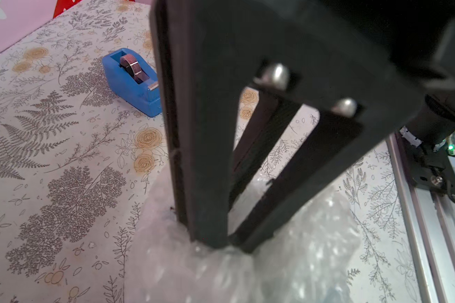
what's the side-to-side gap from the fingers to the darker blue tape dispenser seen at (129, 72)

17 cm left

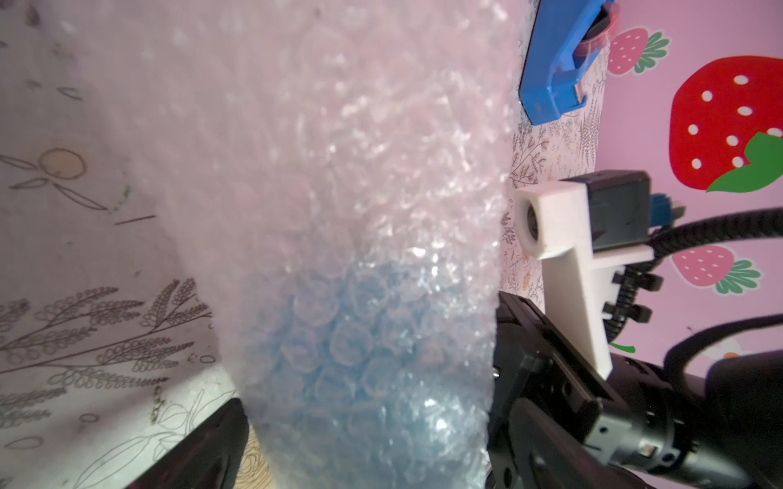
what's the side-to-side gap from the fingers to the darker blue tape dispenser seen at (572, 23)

16 cm right

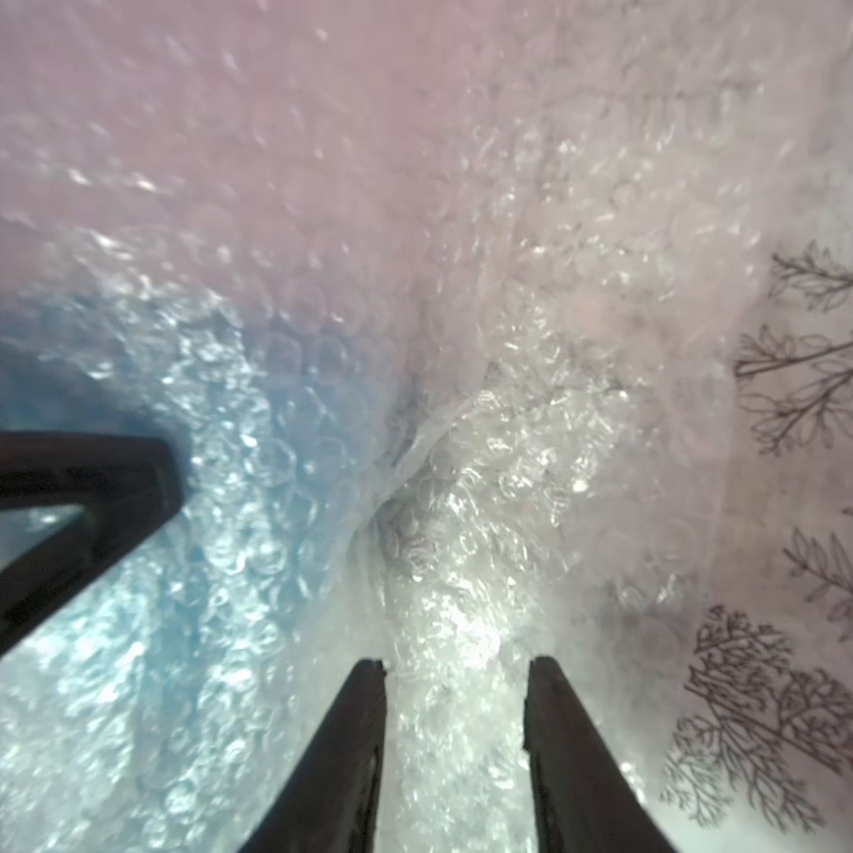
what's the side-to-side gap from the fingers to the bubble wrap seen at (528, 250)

2 cm right

